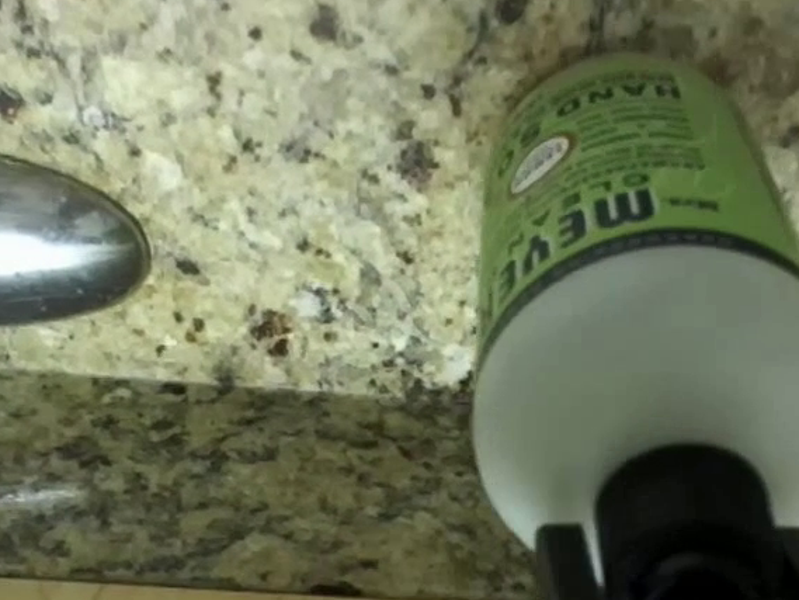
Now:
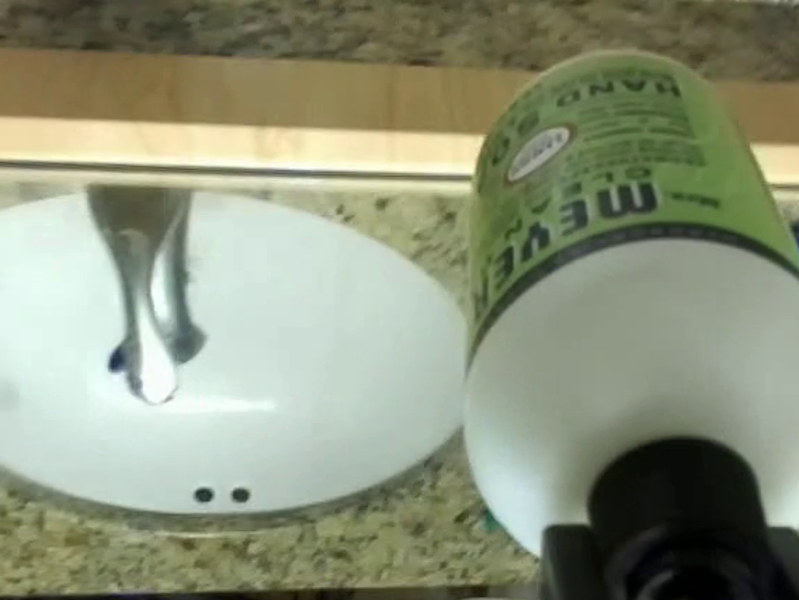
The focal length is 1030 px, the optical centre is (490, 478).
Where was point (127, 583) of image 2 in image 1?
out of view
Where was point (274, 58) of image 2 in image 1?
[48, 586]
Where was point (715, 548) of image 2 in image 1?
moved
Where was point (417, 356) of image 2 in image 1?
out of view
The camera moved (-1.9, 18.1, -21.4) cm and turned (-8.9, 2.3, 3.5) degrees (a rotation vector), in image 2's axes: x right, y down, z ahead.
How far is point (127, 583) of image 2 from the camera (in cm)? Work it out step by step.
Same point in image 1: out of view, so can't triangulate
Estimated depth: about 93.3 cm
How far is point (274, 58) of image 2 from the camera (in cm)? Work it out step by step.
Same point in image 1: (48, 586)
Lens distortion: small
Corrected for the turn = (48, 586) rotated by (8.9, -2.3, -3.5) degrees = (4, 455)
Shift in y = 455 - 58 = 397 px
Pixels from centre = 455 - 478 = -23 px
Depth = (focal length * move down - pixels from centre * move ahead) / shift = (1030 * 18.1 - (-23) * (-21.4)) / 397 = (18643 - 492.2) / 397 = 18150.8 / 397 = 45.7 cm
